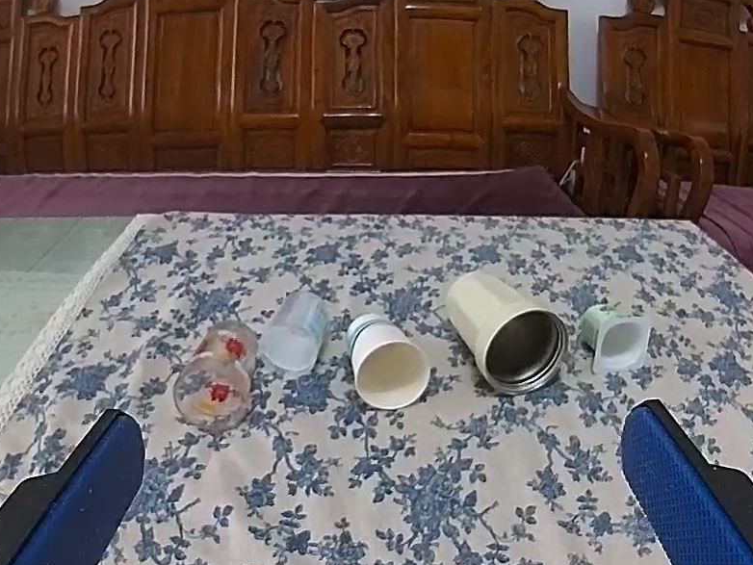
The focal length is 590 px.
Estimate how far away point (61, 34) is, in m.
1.50
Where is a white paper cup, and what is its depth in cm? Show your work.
Position in the image: (388, 364)
Edges: (352, 367), (424, 354)
Size in pixels = √((424 - 352)² + (367 - 354)²) = 73 px
Real size ≈ 6.7 cm
Distance from the camera = focal length × real size / size in pixels = 590 × 6.7 / 73 = 54.2 cm
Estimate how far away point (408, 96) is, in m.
1.56
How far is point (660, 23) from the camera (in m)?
1.52
